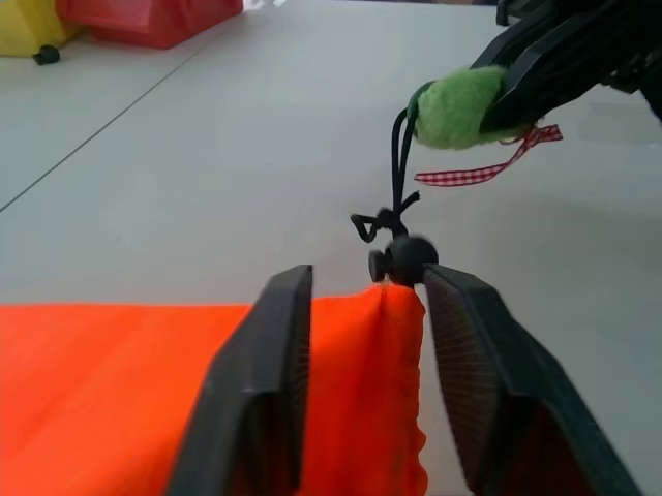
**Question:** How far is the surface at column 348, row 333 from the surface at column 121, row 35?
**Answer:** 0.434 m

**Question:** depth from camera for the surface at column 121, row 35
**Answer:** 0.405 m

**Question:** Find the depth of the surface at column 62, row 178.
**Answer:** 0.250 m

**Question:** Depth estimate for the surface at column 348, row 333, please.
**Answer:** 0.107 m

